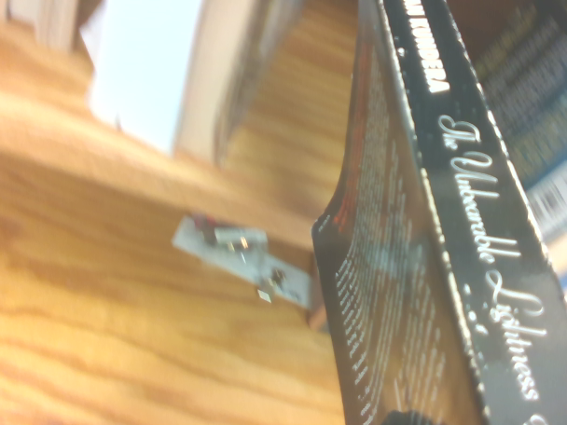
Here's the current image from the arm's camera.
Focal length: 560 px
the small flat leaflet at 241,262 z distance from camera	0.61 m
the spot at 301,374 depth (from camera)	0.58 m
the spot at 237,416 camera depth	0.53 m
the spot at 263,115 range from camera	0.33 m
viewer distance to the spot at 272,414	0.54 m
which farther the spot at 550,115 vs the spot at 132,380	the spot at 132,380
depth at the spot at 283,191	0.29 m
